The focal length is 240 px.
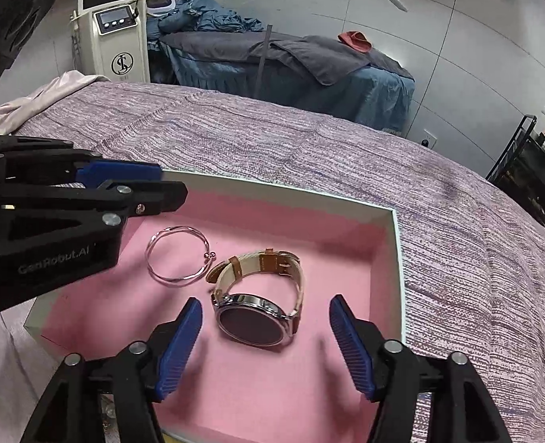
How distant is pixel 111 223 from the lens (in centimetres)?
6.6

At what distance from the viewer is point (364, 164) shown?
0.258m

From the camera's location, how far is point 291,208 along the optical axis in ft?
0.535

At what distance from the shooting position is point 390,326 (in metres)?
0.104

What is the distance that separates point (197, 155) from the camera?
0.259 metres

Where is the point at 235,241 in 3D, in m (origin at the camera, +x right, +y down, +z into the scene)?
(-0.028, 0.015, 0.181)

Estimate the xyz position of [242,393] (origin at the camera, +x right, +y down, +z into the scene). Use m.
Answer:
(-0.017, 0.095, 0.110)

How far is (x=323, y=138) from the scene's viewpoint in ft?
0.961

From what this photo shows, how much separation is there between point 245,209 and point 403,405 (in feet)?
0.497

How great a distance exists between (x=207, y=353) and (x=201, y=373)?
0.043ft

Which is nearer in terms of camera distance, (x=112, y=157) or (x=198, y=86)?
(x=112, y=157)

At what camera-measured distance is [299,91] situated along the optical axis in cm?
69.9

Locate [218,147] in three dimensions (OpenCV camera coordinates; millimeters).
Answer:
(-62, -86, 268)

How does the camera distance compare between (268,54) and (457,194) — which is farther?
(268,54)

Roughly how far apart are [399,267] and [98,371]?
0.142m

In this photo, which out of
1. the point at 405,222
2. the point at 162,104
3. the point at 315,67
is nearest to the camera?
the point at 405,222

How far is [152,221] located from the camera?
7.54 inches

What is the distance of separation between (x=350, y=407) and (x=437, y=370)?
70 mm

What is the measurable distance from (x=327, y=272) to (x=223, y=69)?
1043 mm

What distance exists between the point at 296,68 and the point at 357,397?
792mm

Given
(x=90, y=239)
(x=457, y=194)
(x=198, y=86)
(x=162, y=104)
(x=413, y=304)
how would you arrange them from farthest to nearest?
(x=198, y=86), (x=162, y=104), (x=457, y=194), (x=413, y=304), (x=90, y=239)

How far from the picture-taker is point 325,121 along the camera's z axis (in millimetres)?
329

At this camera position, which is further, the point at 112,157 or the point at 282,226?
the point at 112,157
